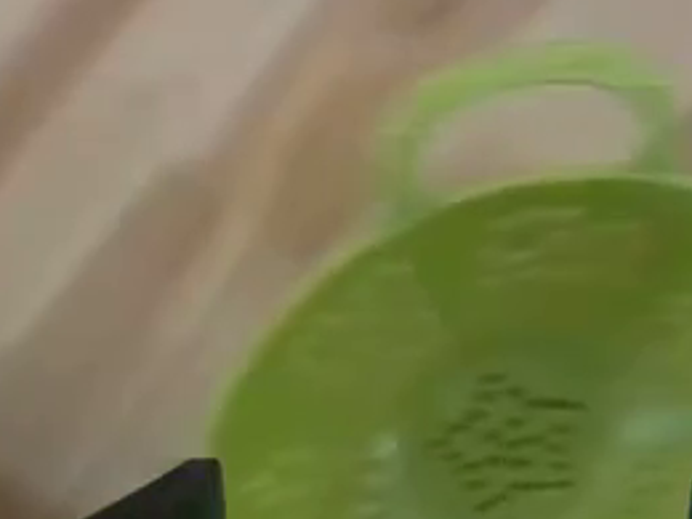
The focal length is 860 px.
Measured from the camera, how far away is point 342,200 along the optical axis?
22.0cm

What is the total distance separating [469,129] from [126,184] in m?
0.086

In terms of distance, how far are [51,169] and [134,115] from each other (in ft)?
0.079

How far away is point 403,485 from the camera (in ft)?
0.693

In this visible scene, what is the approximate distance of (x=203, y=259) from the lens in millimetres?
221

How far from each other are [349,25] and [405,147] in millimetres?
32

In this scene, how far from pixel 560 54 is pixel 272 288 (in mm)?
92

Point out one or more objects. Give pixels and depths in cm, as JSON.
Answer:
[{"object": "bowl", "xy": [560, 475], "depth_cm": 21.7}]

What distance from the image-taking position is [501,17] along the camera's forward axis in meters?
0.213

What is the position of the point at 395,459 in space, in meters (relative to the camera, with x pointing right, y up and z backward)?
(0.012, -0.049, -0.209)

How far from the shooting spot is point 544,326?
201mm

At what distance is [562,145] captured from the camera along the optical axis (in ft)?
0.720

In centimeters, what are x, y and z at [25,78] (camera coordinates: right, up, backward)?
(-7.5, 4.2, -21.2)

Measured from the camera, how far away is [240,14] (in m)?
0.211

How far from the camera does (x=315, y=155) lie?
0.218m
